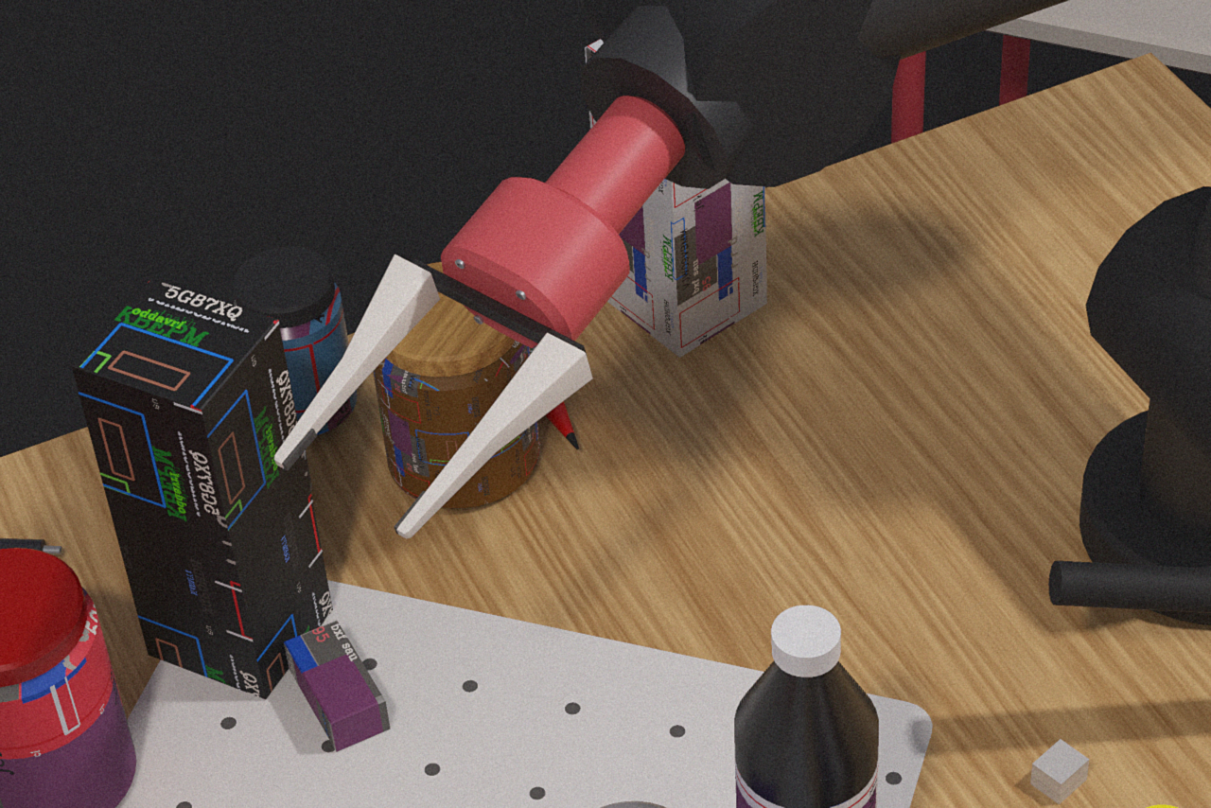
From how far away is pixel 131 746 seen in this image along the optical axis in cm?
139.0

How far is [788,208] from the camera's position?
5.571 feet

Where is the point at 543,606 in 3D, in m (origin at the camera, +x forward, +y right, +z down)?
(1.472, -0.034, 0.110)

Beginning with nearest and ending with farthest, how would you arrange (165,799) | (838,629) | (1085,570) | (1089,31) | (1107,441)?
1. (838,629)
2. (1085,570)
3. (165,799)
4. (1107,441)
5. (1089,31)

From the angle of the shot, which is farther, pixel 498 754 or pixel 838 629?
pixel 498 754

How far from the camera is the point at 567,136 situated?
2907mm

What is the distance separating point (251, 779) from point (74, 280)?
4.812 feet

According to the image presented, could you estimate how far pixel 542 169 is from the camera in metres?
2.87

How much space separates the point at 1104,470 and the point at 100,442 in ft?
1.77

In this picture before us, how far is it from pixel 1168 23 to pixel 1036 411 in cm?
78.2

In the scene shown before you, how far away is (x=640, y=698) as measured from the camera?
1.42 m

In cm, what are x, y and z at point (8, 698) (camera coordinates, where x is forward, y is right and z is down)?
(129.2, -28.6, 14.1)

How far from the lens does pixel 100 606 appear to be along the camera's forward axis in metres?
1.49

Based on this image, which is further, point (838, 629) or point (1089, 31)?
point (1089, 31)

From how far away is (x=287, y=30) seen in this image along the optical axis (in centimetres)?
307.0

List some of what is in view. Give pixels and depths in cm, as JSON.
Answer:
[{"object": "bottle", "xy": [806, 724], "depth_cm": 118.5}]

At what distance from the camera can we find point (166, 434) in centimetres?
131.0

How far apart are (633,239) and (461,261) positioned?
1.302 feet
